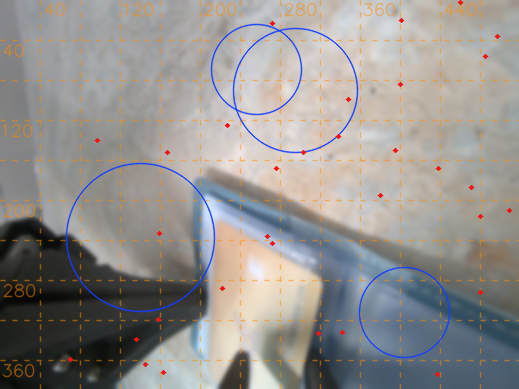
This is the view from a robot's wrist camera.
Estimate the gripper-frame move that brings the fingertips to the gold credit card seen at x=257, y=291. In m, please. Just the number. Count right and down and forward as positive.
(-0.005, -0.022, 0.014)
